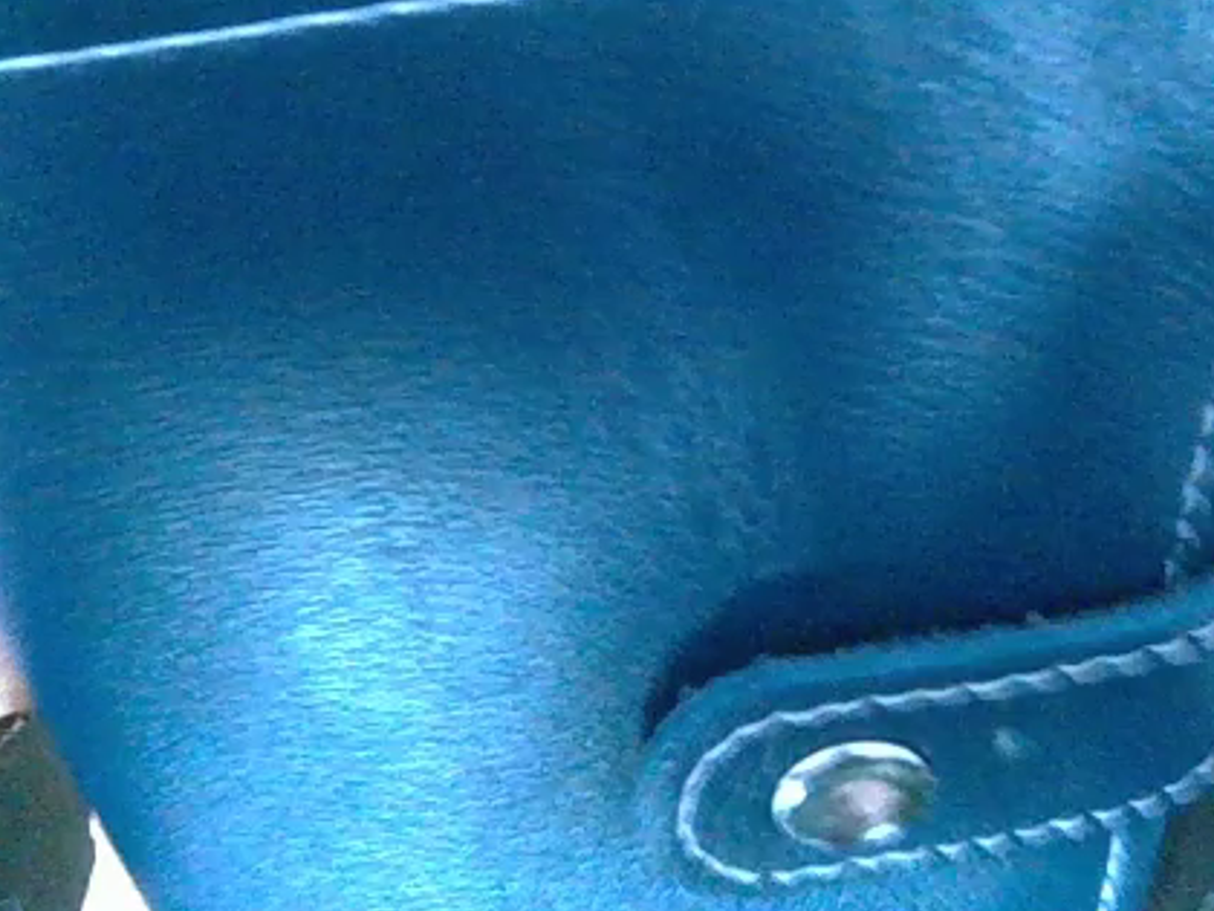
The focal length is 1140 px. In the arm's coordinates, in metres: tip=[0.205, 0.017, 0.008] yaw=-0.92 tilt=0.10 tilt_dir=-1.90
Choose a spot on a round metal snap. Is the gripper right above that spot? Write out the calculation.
Round metal snap: at (845, 796)
Going straight down, the gripper lands at: (609, 770)
Gap right in the picture ≈ 0.014 m
Gap up in the picture ≈ 0.020 m (measured in the arm's xy plane; from this camera angle, the point appears below the landing spot)
Picture right, in the arm's axes = (cos(yaw), sin(yaw)) = (cos(-0.92), sin(-0.92)) = (0.606, -0.796)
Picture up, in the arm's axes = (-sin(yaw), cos(yaw)) = (0.796, 0.606)
Move = gap right · picture right + gap up · picture up = 0.014 · (0.606, -0.796) + 0.020 · (0.796, 0.606) = (0.024, 0.001) m
New position = tip + move = (0.205, 0.017) + (0.024, 0.001) = (0.229, 0.018) m
Distance to move = √(0.024² + 0.001²) = 0.024 m
Lined up (within 0.02 m)? 0.024 ≥ 0.02, so no
